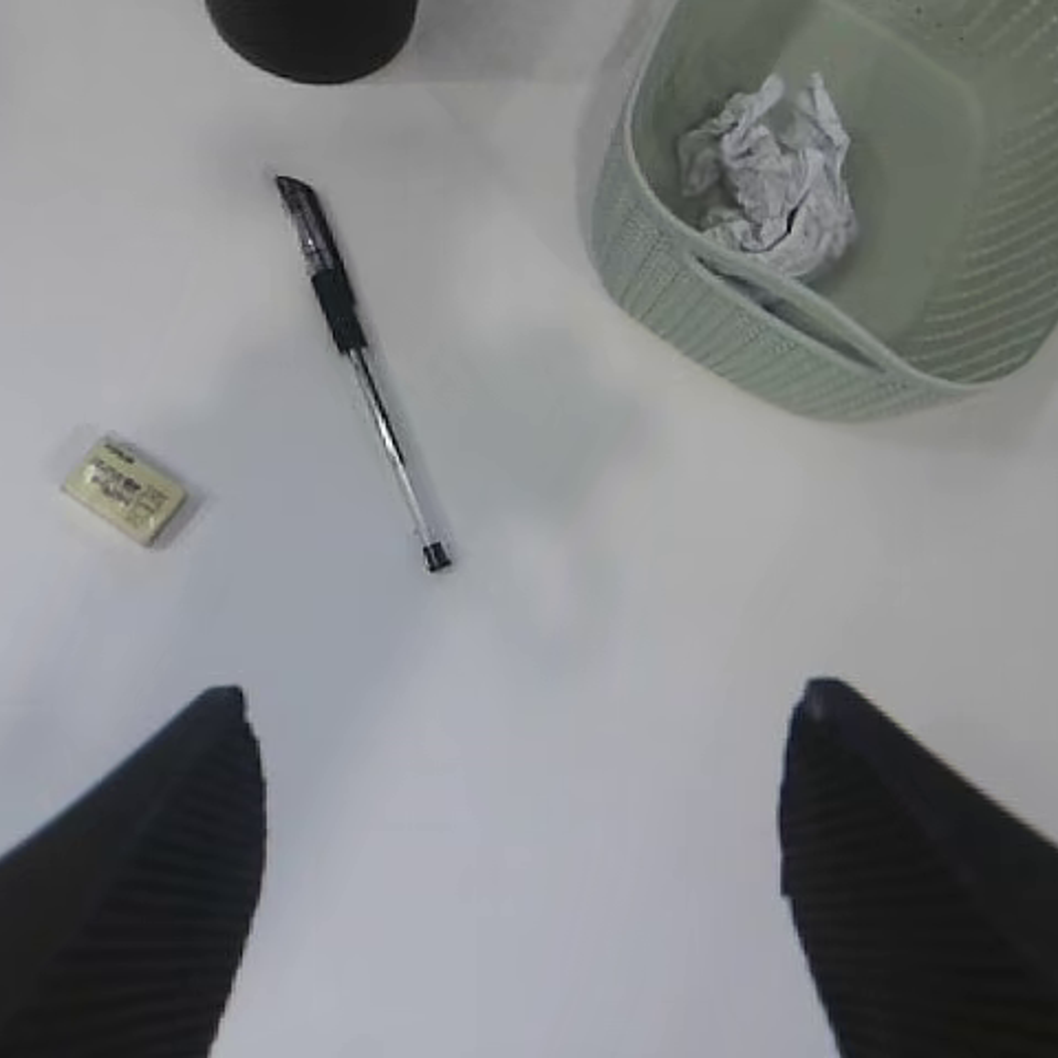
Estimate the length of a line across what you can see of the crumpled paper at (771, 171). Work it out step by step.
Actual size ≈ 7.0 cm
Edges: (733, 95), (821, 271)
Apparent size = √((821 − 733)² + (271 − 95)²) = 197 px
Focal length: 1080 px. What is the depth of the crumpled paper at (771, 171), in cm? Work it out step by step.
Depth = focal length × actual size / apparent size = 1080 × 7.0 / 197 = 38.4 cm
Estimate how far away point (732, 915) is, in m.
0.362
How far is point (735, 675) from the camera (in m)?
0.382
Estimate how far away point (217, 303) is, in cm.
37.8
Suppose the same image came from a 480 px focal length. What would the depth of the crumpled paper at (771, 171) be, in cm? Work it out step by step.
Depth = focal length × actual size / apparent size = 480 × 7.0 / 197 = 17.1 cm
